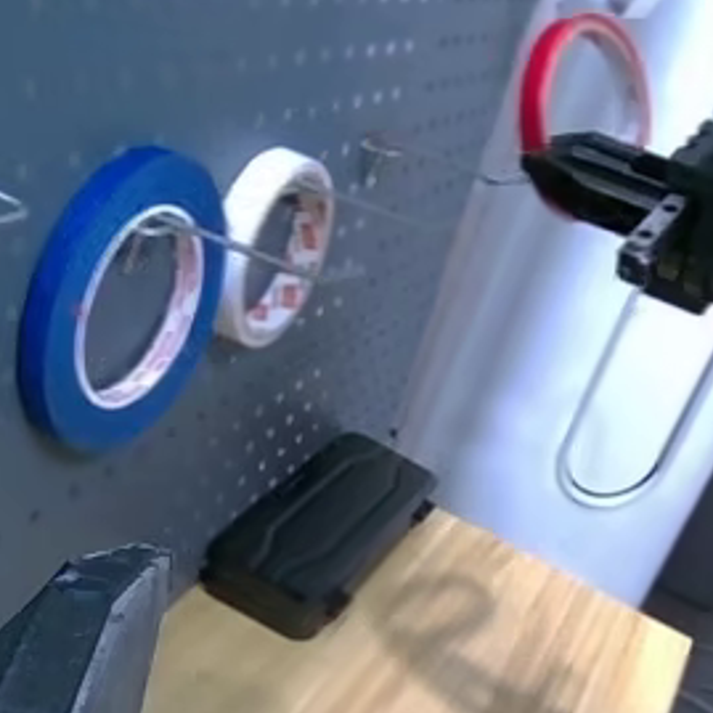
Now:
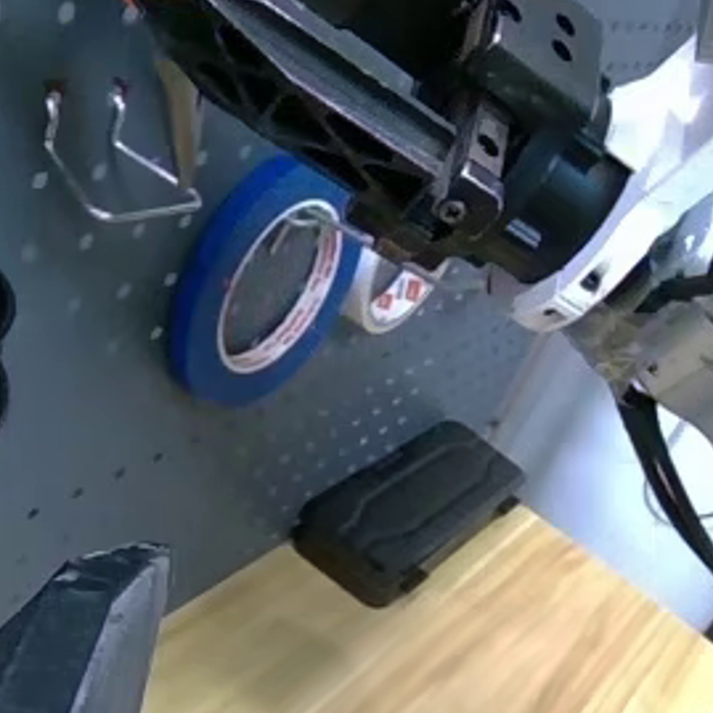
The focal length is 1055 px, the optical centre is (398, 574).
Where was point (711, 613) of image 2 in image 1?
[643, 589]
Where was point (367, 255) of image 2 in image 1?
[234, 262]
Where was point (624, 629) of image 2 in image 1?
[564, 620]
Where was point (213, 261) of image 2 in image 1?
[57, 285]
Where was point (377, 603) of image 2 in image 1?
[303, 634]
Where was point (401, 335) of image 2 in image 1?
[284, 347]
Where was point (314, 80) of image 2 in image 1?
moved
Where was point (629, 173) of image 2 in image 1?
moved
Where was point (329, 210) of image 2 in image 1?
[183, 215]
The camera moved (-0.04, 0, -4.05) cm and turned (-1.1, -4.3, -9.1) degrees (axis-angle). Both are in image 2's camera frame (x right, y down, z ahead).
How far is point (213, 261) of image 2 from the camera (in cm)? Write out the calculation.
Same point in image 1: (57, 285)
Lens distortion: small
Corrected for the turn = (57, 285) rotated by (1.1, 4.3, 9.1) degrees = (191, 225)
Parallax in y = 225 - 261 = -36 px
Pixels from centre = 225 - 574 = -349 px
Depth = (focal length × move down - pixels from centre × move ahead) / parallax = (1055 × 0 - (-349) × (-4.05)) / (-36) = (0 - 1413.45) / (-36) = -1413.45 / (-36) = 39.3 cm
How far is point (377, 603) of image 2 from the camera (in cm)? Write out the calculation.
Same point in image 1: (303, 634)
Lens distortion: small
Corrected for the turn = (303, 634) rotated by (1.1, 4.3, 9.1) degrees = (376, 604)
Parallax in x = 376 - 377 = -1 px, too small to triangulate
Depth ≈ 65.7 cm
